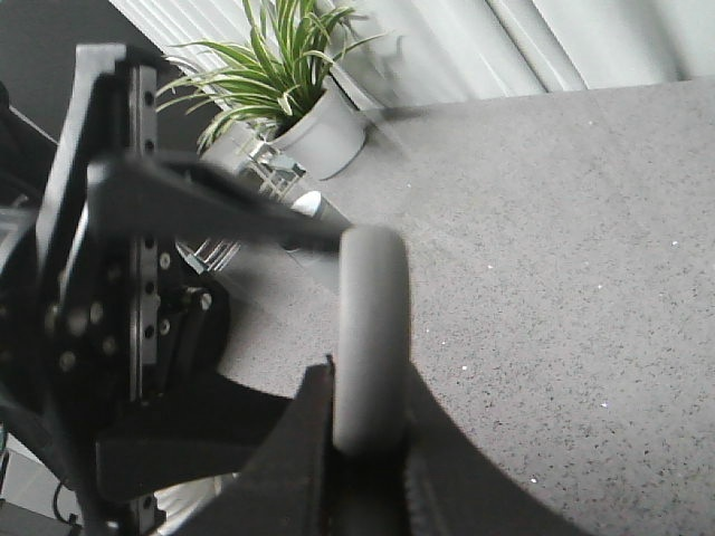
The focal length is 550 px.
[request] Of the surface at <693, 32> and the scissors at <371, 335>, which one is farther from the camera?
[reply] the surface at <693, 32>
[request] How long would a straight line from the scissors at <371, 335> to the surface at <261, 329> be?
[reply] 821 millimetres
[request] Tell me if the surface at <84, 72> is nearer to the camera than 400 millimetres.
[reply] yes
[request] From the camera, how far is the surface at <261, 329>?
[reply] 879 millimetres
